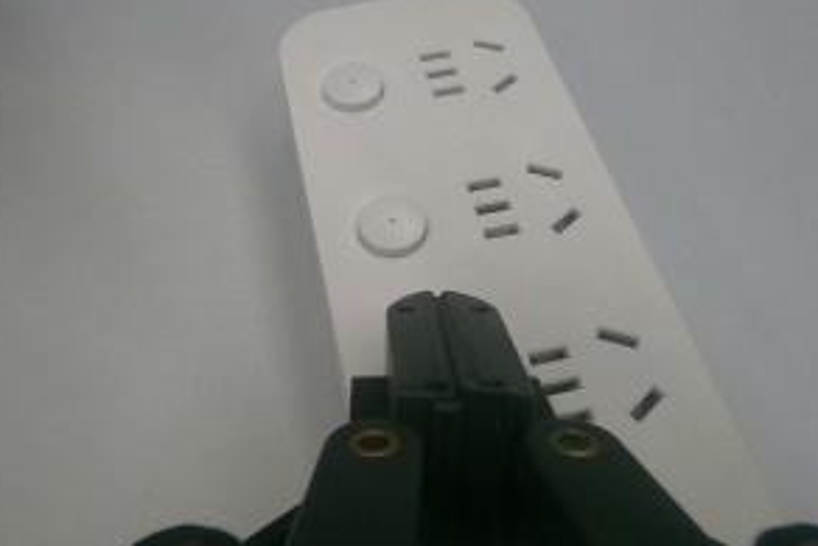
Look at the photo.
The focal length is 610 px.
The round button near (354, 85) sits 14.9 centimeters from the camera.
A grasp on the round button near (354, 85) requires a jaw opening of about 1.4 centimeters.
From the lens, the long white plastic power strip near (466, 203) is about 13.3 centimeters away.
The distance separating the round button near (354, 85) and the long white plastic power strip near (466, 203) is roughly 4.3 centimeters.
